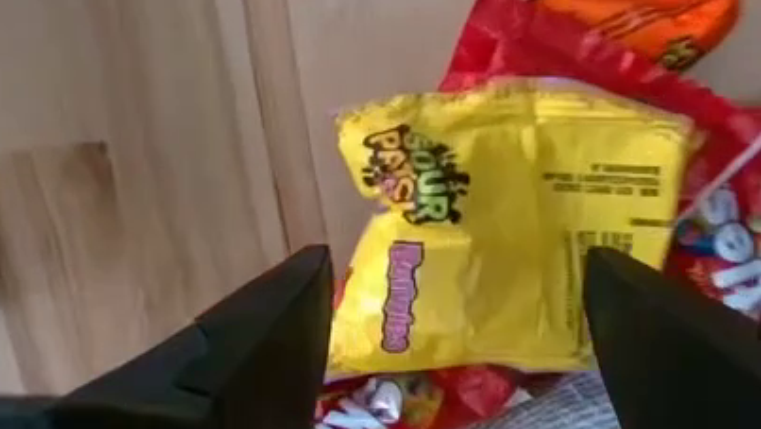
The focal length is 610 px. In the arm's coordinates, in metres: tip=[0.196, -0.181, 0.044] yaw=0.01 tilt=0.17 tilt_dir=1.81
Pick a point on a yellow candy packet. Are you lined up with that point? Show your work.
Yellow candy packet: at (522, 174)
Where the gripper would land: (464, 260)
Gap right in the picture ≈ 0.012 m
Gap up in the picture ≈ 0.015 m
Picture right, in the arm's axes = (cos(yaw), sin(yaw)) = (cos(0.01), sin(0.01)) = (1.000, 0.010)
Picture up, in the arm's axes = (-sin(yaw), cos(yaw)) = (-0.010, 1.000)
Move = gap right × picture right + gap up × picture up = 0.012 × (1.000, 0.010) + 0.015 × (-0.010, 1.000) = (0.012, 0.015) m
Target = tip + move = (0.196, -0.181) + (0.012, 0.015) = (0.208, -0.166) m
Length of the move = √(0.012² + 0.015²) = 0.019 m
Lined up (within 0.02 m)? 0.019 < 0.02, so yes
